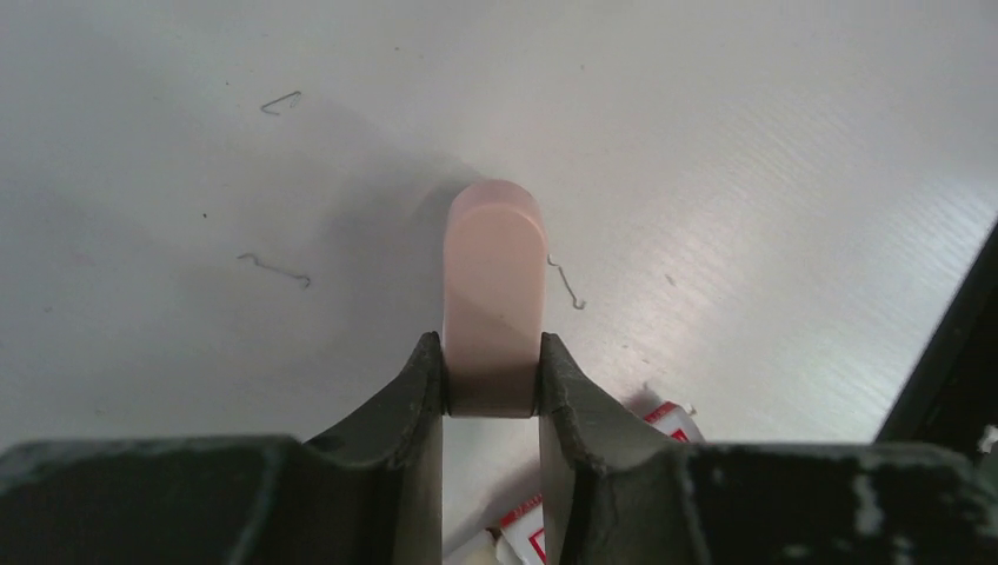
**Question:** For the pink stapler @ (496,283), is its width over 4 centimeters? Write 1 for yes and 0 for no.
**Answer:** 0

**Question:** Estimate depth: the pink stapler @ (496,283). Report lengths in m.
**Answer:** 0.114 meters

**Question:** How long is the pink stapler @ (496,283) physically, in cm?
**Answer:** 5.8 centimeters

